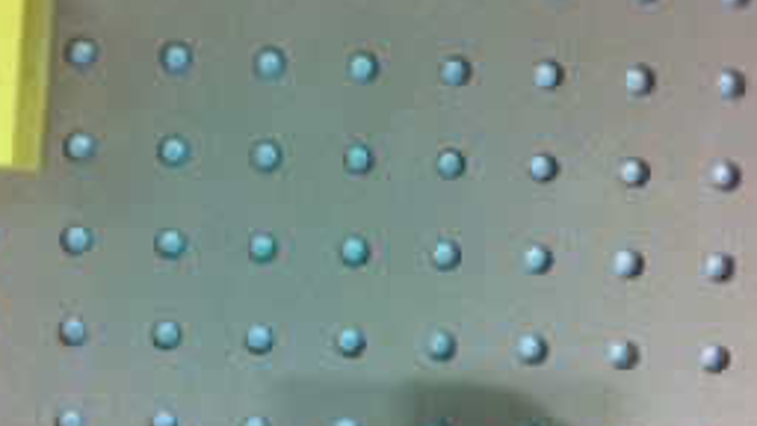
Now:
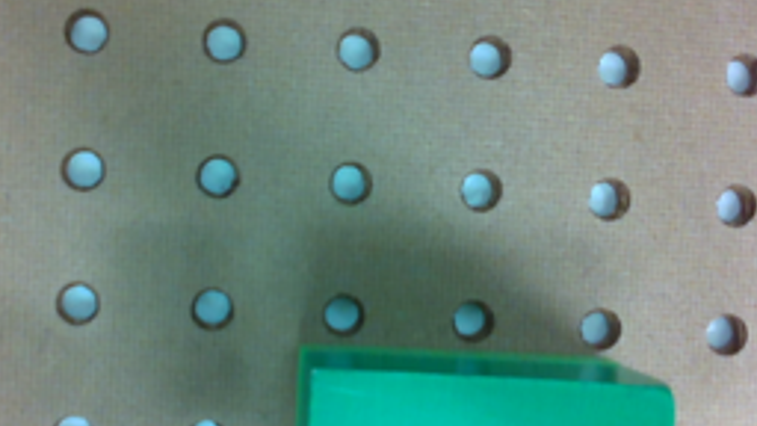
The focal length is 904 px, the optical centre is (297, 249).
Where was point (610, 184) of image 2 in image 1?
[625, 343]
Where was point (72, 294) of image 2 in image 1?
[250, 423]
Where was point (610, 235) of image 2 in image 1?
[625, 380]
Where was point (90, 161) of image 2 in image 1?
[262, 332]
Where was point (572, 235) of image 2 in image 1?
[598, 380]
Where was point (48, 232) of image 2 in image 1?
[236, 382]
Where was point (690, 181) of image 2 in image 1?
[681, 342]
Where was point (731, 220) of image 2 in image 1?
[712, 367]
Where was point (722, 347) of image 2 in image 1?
out of view
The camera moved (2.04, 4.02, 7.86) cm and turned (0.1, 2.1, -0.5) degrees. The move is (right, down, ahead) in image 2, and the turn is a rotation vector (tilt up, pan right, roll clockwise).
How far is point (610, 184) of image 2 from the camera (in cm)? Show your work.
Same point in image 1: (625, 343)
Lens distortion: small
With the camera's turn undone = (625, 343) rotated by (-0.1, -2.1, 0.5) degrees = (587, 346)
Parallax in y = 346 - 184 = 162 px
Pixels from centre = 346 - 249 = 97 px
Depth = (focal length * move down - pixels from centre * move ahead) / parallax = (904 * 4.02 - 97 * 7.86) / 162 = (3634.08 - 762.42) / 162 = 2871.66 / 162 = 17.7 cm
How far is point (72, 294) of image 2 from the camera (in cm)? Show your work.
Same point in image 1: (250, 423)
Lens distortion: small
With the camera's turn undone = (250, 423) rotated by (-0.1, -2.1, 0.5) degrees = (215, 425)
Parallax in x = 215 - 72 = 143 px
Pixels from centre = 215 - 297 = -82 px
Depth = (focal length * move right - pixels from centre * move ahead) / parallax = (904 * 2.04 - (-82) * 7.86) / 143 = (1844.16 - (-644.52)) / 143 = 2488.68 / 143 = 17.4 cm
